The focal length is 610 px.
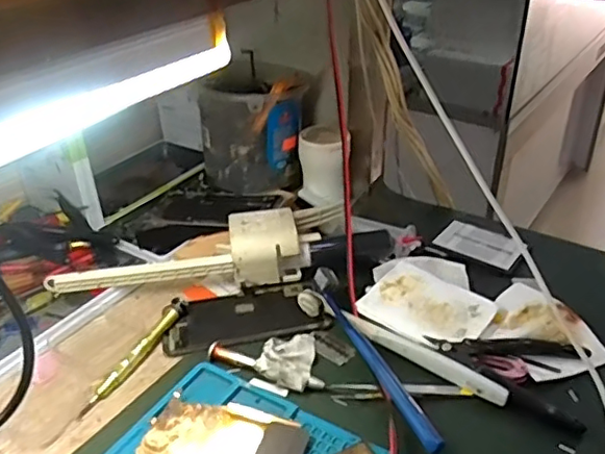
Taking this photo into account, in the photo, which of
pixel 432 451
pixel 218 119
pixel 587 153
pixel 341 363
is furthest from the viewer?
pixel 587 153

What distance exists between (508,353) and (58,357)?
1.147 feet

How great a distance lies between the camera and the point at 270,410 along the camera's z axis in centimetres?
43.0

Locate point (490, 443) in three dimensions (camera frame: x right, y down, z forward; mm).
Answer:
(126, 145, 405)

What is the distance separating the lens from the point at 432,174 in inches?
24.92

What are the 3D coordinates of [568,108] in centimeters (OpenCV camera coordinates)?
(99.3, -44.2, 225.6)

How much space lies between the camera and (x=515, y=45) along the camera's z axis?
3.783ft

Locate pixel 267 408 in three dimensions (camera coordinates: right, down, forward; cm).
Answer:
(-2.5, 12.9, 43.2)

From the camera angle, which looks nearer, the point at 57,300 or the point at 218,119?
the point at 57,300

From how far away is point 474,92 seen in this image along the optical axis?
1.205 metres

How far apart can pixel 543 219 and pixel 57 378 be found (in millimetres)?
2477

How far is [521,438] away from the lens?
40.9 centimetres

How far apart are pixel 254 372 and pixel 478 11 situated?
963 mm

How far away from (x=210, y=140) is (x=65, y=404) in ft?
1.031

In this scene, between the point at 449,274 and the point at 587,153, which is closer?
the point at 449,274

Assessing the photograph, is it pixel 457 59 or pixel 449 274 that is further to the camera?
pixel 457 59

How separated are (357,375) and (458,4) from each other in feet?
3.171

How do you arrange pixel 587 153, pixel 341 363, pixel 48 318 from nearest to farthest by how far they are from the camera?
1. pixel 341 363
2. pixel 48 318
3. pixel 587 153

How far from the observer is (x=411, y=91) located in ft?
4.234

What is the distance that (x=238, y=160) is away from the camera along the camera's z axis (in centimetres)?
65.6

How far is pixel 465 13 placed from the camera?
1196mm

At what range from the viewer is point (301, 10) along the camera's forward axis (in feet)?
2.221

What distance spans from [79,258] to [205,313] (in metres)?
0.148
